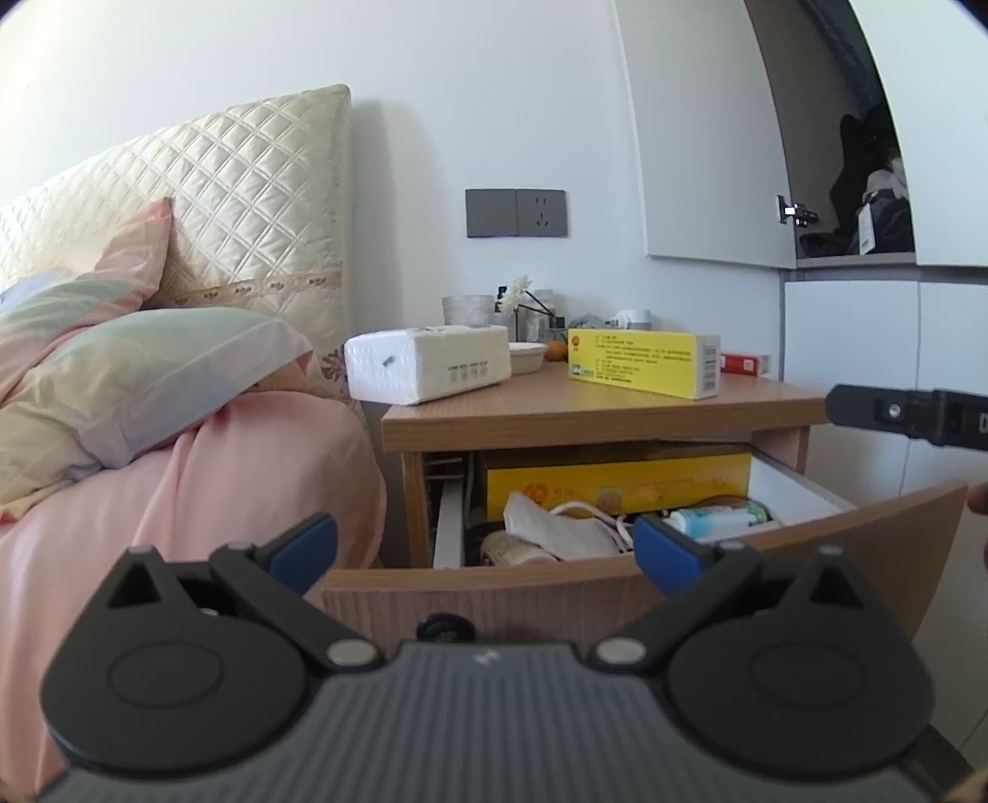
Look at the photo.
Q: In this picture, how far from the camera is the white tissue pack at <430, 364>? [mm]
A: 365mm
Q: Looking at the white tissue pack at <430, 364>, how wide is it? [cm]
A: 5.8cm
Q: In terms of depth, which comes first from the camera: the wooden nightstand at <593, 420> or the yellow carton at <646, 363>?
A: The wooden nightstand
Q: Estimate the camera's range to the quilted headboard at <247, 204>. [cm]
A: 55.7cm
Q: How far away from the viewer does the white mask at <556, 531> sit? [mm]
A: 350mm
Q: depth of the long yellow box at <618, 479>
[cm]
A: 39.3cm
